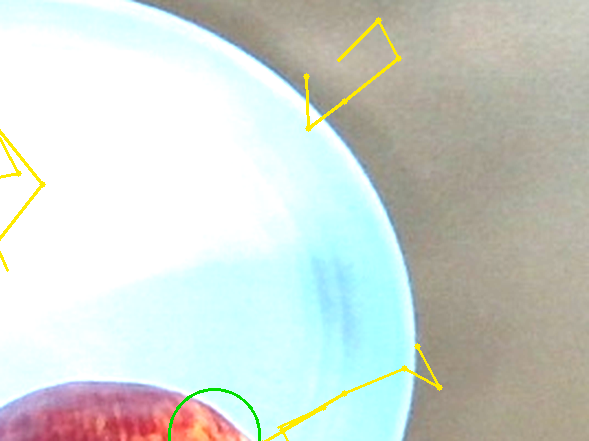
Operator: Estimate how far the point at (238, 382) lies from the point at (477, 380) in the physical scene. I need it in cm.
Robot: About 7.3 centimetres
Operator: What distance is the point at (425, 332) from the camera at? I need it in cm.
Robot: About 25.3 centimetres
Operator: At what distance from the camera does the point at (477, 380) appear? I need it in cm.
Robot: About 26.1 centimetres
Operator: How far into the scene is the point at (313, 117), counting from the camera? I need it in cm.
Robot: About 19.9 centimetres
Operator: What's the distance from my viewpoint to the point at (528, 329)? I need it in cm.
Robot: About 25.9 centimetres
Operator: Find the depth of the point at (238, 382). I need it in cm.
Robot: About 23.9 centimetres
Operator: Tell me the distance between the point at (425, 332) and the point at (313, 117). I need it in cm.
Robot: About 8.5 centimetres
